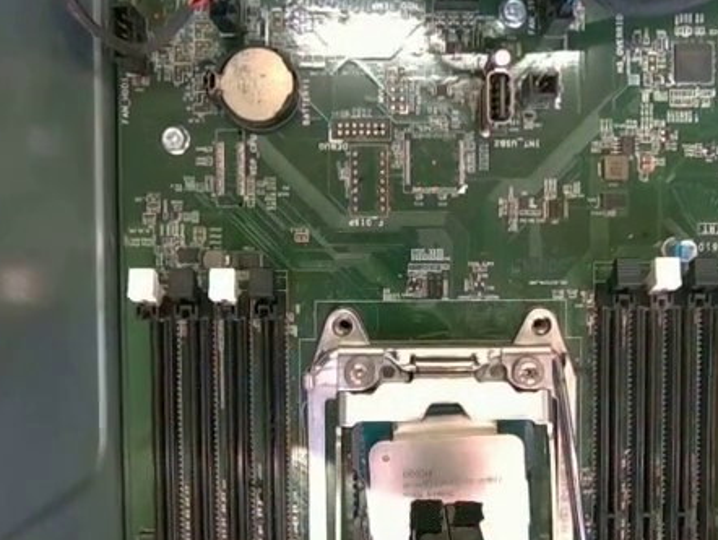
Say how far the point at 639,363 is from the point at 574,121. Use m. From the point at 639,363 to the point at 574,121 it is 0.071 m.
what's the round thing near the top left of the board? it's a coin cell battery sitting in its holder.
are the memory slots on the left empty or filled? the memory slots on the left look empty.
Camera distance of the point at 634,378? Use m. The estimated depth of the point at 634,378 from the camera is 0.175 m.
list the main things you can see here circuit board, processor in a metal frame, memory slots, coin battery, usb port, screws, cables, gripper tips
